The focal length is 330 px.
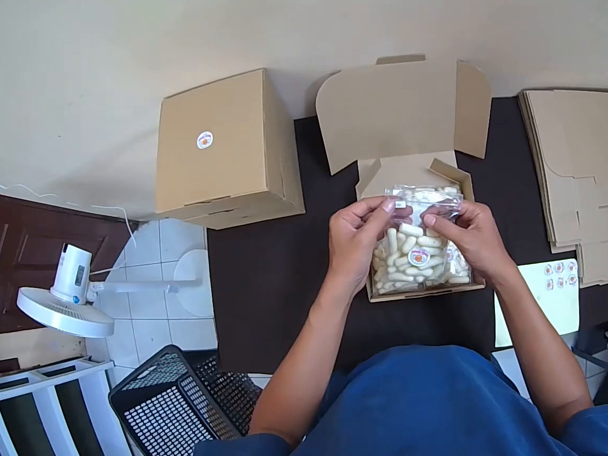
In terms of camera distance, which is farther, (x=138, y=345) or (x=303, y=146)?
(x=138, y=345)

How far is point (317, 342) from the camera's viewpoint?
388 millimetres

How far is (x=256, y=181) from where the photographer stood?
1.495 feet

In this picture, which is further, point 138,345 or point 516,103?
point 138,345

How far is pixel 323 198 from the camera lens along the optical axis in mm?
643

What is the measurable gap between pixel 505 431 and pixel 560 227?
0.478m

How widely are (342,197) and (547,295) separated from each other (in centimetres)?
47.3

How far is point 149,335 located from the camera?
1.519 m

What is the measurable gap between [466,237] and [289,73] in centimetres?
38.8

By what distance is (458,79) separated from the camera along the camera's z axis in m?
0.479

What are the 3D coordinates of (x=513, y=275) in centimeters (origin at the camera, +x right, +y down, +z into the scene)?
(25.5, 6.0, 33.6)

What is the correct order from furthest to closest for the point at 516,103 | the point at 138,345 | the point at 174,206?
the point at 138,345, the point at 516,103, the point at 174,206

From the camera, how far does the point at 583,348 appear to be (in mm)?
935

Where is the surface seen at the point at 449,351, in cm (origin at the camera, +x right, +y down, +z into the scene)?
(19.5, 17.4, 39.3)

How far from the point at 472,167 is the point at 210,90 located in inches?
20.44

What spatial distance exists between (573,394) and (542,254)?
35.2 centimetres

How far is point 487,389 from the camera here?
29.4cm

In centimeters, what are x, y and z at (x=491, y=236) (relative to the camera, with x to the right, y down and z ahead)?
(22.8, 1.2, 34.9)

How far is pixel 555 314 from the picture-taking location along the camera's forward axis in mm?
503

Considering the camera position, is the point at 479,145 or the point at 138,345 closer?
the point at 479,145

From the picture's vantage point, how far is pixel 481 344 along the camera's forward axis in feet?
1.785

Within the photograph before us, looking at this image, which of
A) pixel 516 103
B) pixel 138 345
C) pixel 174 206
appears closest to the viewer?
pixel 174 206

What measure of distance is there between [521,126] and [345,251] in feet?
1.658
